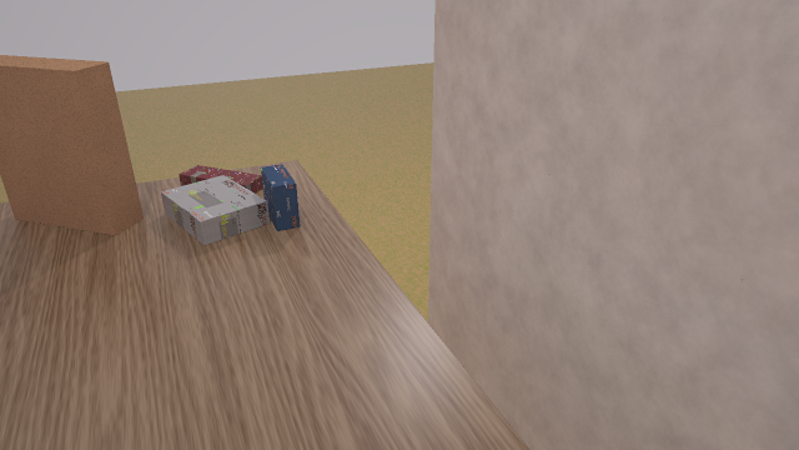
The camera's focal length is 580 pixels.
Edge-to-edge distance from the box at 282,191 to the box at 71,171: 19.6 centimetres
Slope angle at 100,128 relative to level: 90°
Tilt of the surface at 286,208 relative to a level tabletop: 90°
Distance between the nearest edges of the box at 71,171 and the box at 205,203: 3.3 centimetres
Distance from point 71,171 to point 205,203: 19.6 centimetres
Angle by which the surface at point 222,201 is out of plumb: 90°
